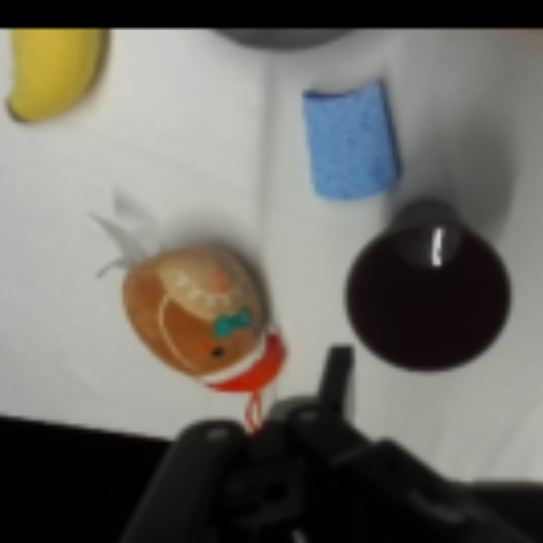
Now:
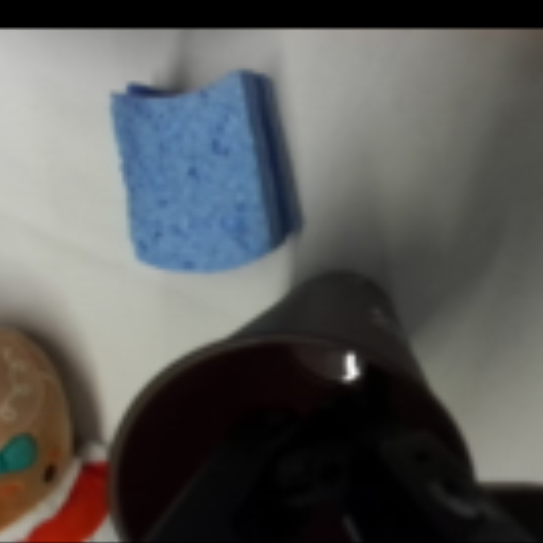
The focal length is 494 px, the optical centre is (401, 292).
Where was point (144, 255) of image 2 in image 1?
[320, 191]
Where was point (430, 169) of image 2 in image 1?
[481, 130]
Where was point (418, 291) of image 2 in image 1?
[475, 208]
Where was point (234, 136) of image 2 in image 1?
[375, 118]
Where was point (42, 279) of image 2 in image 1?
[237, 216]
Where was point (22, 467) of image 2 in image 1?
[247, 325]
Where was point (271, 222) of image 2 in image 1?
[394, 167]
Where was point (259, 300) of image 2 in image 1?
[374, 221]
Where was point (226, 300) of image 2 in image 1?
[354, 222]
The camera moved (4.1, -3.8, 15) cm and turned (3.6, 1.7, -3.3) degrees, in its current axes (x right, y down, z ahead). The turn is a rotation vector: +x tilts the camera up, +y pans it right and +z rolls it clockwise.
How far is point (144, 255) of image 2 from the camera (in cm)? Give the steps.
Same point in image 1: (320, 191)
Lens distortion: small
Without the rotation = (320, 191) rotated by (-3.6, -1.7, 3.3) degrees = (311, 218)
Disparity in x = 311 - 144 = 167 px
Pixels from centre = 311 - 401 = -90 px
Depth = (focal length * move right - pixels from centre * move ahead) / disparity = (494 * 4.1 - (-90) * 15) / 167 = (2025.4 - (-1350)) / 167 = 3375.4 / 167 = 20.2 cm
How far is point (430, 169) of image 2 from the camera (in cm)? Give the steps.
Same point in image 1: (481, 130)
Lens distortion: small
Without the rotation = (481, 130) rotated by (-3.6, -1.7, 3.3) degrees = (473, 169)
Disparity in x = 473 - 430 = 43 px
Pixels from centre = 473 - 401 = 72 px
Depth = (focal length * move right - pixels from centre * move ahead) / disparity = (494 * 4.1 - 72 * 15) / 43 = (2025.4 - 1080) / 43 = 945.4 / 43 = 22.0 cm
